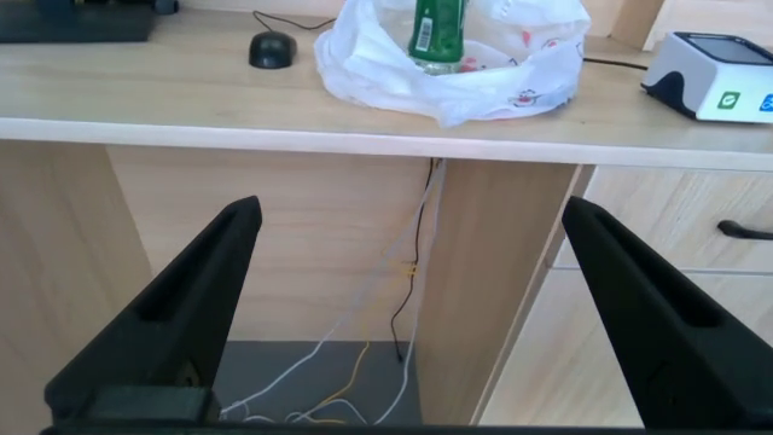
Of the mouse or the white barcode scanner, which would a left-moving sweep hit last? the mouse
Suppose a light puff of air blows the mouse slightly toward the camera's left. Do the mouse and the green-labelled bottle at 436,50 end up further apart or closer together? further apart
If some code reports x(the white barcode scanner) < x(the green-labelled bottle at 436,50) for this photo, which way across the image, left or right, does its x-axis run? left
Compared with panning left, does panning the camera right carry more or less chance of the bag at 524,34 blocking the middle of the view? more
